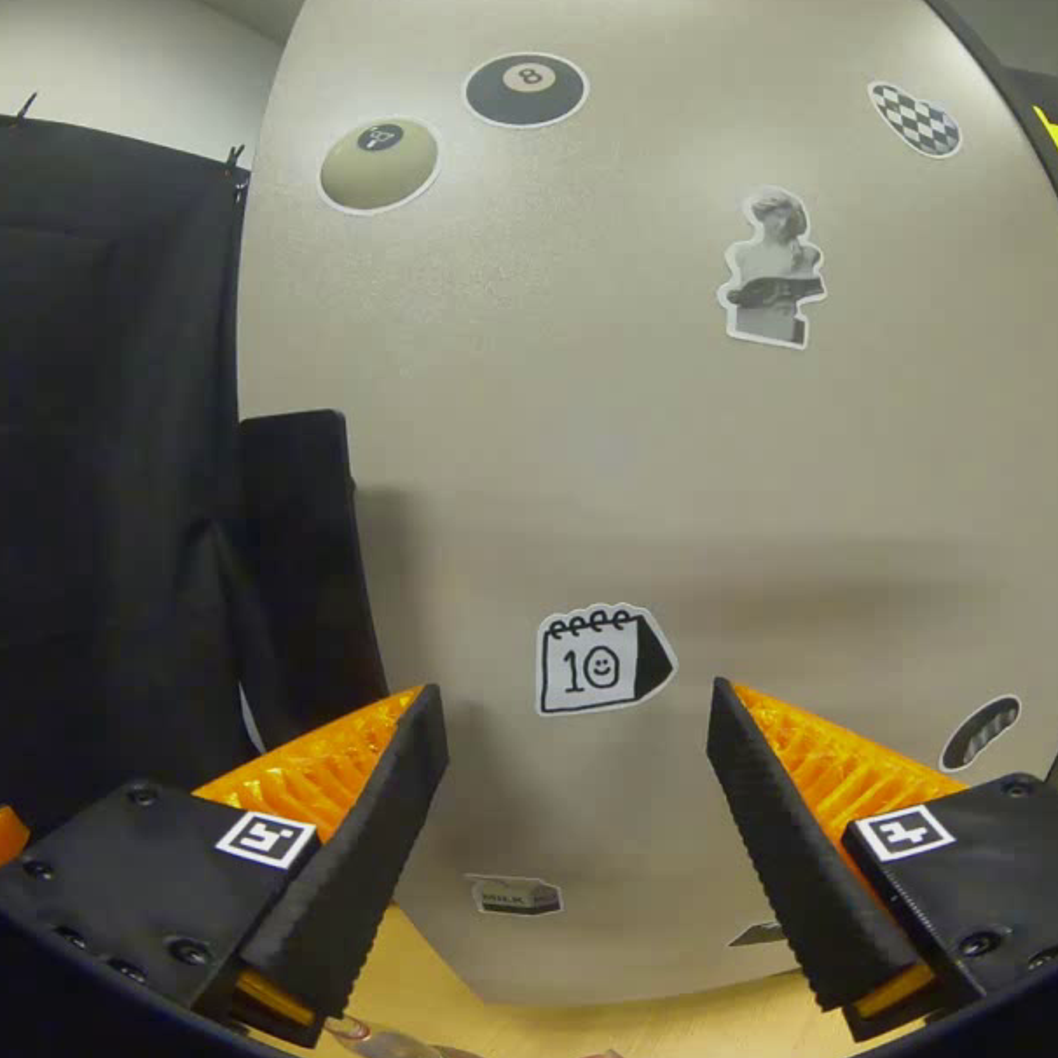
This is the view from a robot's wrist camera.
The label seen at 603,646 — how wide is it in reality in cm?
roughly 4.3 cm

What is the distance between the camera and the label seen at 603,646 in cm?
roughly 16.8 cm

